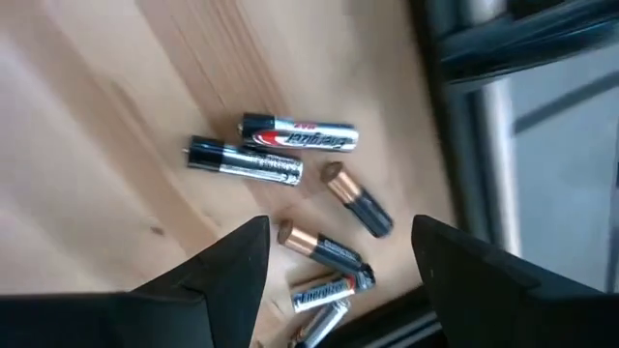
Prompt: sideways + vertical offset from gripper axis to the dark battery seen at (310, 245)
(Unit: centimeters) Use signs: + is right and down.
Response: -1.3, 3.3

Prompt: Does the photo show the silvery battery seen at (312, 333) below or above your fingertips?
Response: below

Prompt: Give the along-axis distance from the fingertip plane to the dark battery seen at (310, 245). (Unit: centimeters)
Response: 4.0

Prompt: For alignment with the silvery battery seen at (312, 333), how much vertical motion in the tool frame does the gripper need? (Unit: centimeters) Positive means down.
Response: 9.9

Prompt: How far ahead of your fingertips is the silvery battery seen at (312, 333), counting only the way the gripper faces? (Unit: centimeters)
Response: 4.6

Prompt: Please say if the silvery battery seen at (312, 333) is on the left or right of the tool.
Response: left

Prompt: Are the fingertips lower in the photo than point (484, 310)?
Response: no

